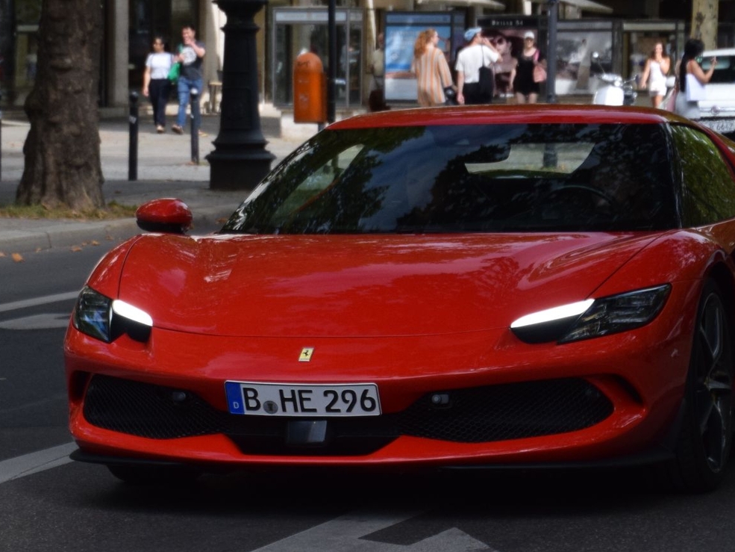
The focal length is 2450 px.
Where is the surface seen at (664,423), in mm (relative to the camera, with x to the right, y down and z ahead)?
(899, 448, 7529)

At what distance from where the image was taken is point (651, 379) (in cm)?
740

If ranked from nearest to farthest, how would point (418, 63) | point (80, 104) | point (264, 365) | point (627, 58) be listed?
1. point (264, 365)
2. point (80, 104)
3. point (418, 63)
4. point (627, 58)

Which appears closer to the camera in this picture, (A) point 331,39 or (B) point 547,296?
(B) point 547,296

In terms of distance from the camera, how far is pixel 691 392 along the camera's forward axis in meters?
7.73

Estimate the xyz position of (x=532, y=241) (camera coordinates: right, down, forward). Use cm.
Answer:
(52, -11, 786)

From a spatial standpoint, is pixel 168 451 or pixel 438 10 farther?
pixel 438 10

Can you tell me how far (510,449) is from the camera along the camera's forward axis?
7290 millimetres

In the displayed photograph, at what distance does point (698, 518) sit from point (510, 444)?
0.68 meters

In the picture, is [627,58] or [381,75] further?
[627,58]

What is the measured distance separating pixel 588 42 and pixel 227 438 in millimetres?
34247

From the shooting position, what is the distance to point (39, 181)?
2131cm

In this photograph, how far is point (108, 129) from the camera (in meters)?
43.1

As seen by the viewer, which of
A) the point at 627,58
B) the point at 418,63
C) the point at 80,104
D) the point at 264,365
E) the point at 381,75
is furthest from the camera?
the point at 627,58

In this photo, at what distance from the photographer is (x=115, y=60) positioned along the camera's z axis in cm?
4584

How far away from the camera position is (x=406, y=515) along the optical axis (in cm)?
759

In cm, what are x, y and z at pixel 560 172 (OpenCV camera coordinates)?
(66, -36, 847)

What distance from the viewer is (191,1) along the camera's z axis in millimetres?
48497

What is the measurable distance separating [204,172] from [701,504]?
72.3ft

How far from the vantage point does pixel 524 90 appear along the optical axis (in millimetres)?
40275

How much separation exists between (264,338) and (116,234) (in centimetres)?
1311

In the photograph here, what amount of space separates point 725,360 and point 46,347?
4.94 meters

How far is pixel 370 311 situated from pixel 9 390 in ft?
11.6
